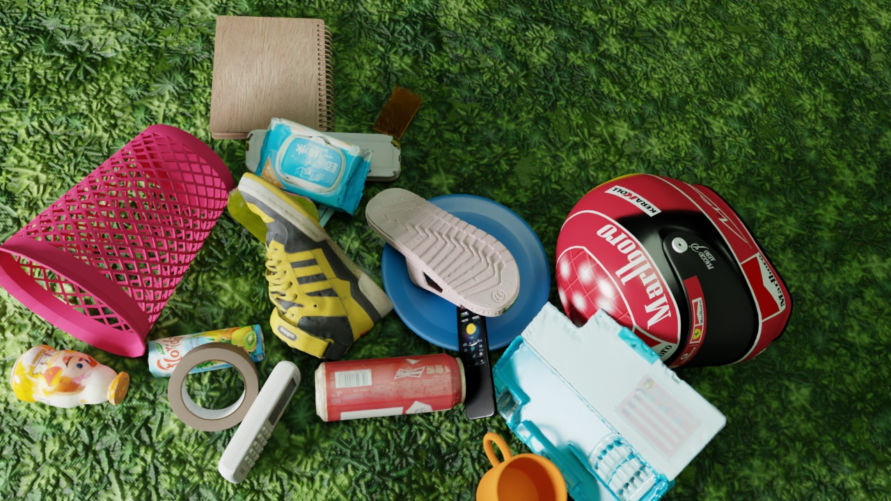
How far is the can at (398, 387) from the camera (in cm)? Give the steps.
Edge pixels: (315, 392), (465, 382)
Real size parallel to the image plane ≈ 17.5 cm
Apparent size = √((465 − 315)² + (392 − 382)²) = 150 px
Focal length ≈ 640 px
Depth = focal length × real size / apparent size = 640 × 17.5 / 150 = 74.7 cm
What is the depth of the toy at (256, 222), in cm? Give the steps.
Edge pixels: (227, 210), (320, 218)
Real size parallel to the image plane ≈ 11.6 cm
Apparent size = √((320 − 227)² + (218 − 210)²) = 93 px
Depth = focal length × real size / apparent size = 640 × 11.6 / 93 = 79.8 cm
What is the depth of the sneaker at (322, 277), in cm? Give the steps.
Edge pixels: (236, 188), (370, 329)
Real size parallel to the image plane ≈ 22.3 cm
Apparent size = √((370 − 236)² + (329 − 188)²) = 195 px
Depth = focal length × real size / apparent size = 640 × 22.3 / 195 = 73.2 cm
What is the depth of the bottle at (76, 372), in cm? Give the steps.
Edge pixels: (11, 369), (127, 390)
Real size parallel to the image plane ≈ 12.8 cm
Apparent size = √((127 − 11)² + (390 − 369)²) = 118 px
Depth = focal length × real size / apparent size = 640 × 12.8 / 118 = 69.4 cm
